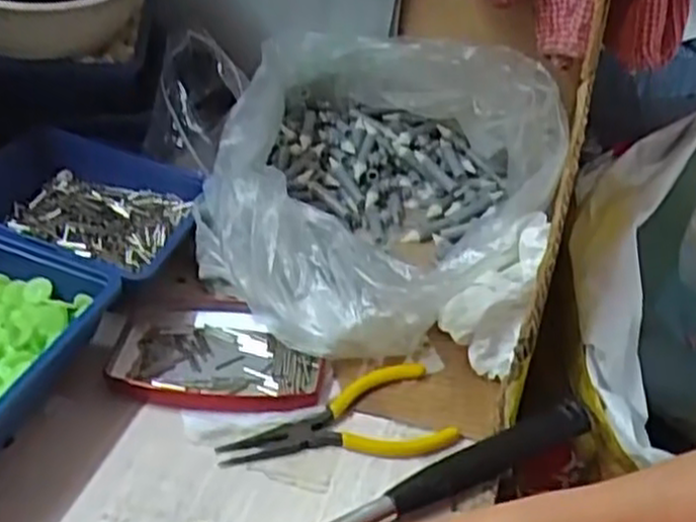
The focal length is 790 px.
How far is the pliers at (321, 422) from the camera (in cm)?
44.2
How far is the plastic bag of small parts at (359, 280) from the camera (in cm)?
54.5
